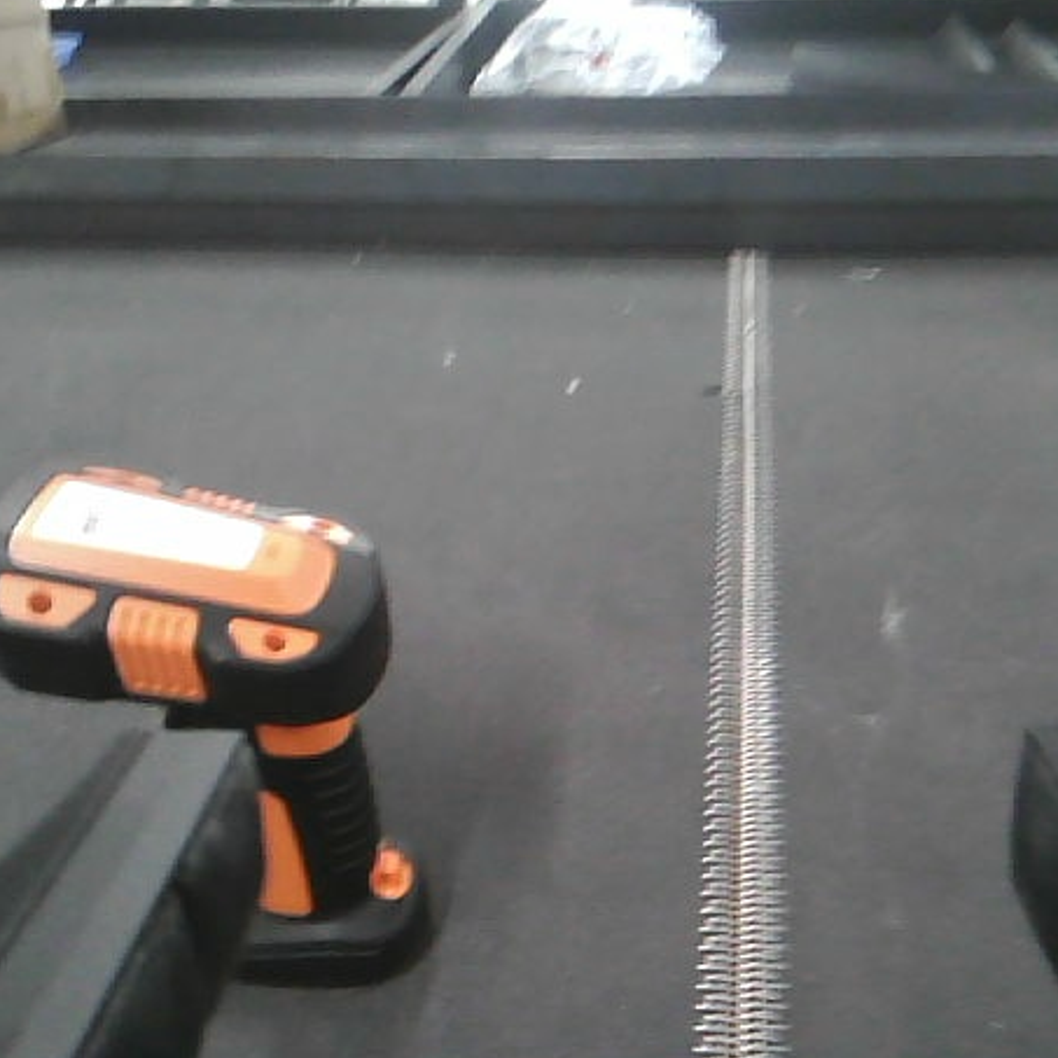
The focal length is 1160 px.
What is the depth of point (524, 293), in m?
0.857
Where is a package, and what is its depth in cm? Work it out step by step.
Location: (573, 45)
Edges: (500, 47), (722, 47)
Apparent span = 722 - 500 = 222 px
Actual span ≈ 31.7 cm
Depth = focal length × actual span / apparent span = 1160 × 31.7 / 222 = 165.6 cm
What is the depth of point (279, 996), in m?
0.398
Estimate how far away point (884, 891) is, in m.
0.423
